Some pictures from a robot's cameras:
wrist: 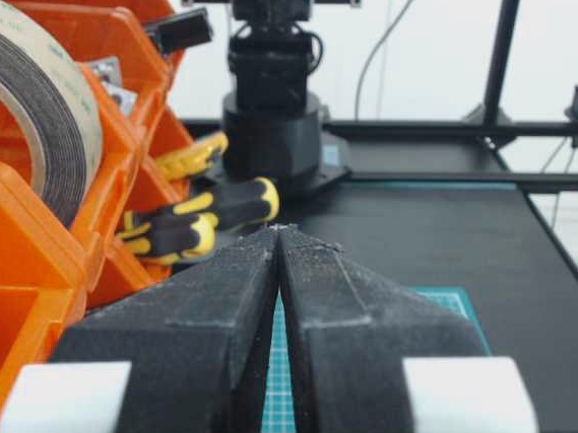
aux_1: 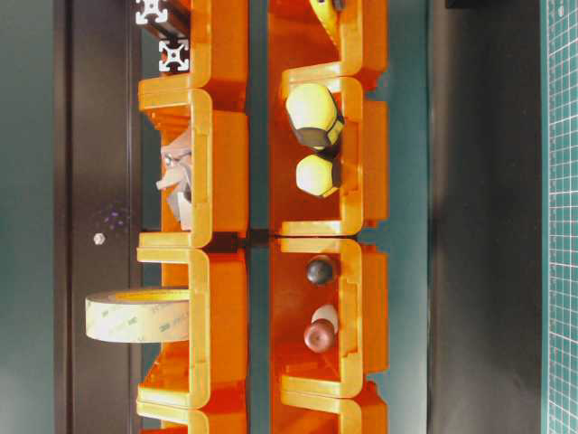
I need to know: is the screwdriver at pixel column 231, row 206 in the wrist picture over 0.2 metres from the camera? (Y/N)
Y
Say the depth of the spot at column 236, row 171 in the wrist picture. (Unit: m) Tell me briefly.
About 0.716 metres from the camera.
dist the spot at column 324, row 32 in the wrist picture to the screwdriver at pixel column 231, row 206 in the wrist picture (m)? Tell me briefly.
They're about 1.222 metres apart.
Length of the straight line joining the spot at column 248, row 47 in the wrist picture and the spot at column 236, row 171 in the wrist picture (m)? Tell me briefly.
Roughly 0.140 metres.
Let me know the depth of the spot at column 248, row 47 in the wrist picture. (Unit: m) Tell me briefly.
The camera is 0.643 metres from the spot at column 248, row 47 in the wrist picture.
